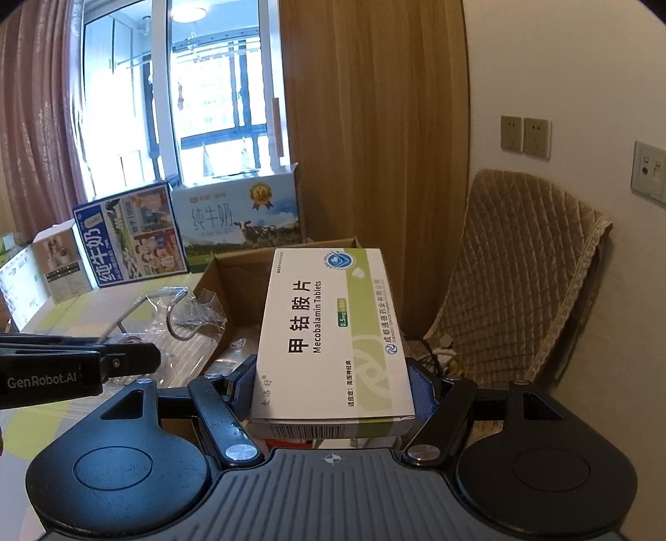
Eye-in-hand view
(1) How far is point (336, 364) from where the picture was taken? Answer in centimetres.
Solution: 12.5 cm.
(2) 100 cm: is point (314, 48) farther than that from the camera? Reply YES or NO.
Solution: NO.
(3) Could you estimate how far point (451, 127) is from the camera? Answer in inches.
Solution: 28.7 in.
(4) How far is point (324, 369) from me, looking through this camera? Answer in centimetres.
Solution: 12.3 cm.
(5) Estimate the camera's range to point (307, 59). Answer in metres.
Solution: 0.586 m.
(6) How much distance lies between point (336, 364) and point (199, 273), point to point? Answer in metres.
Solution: 0.639 m.
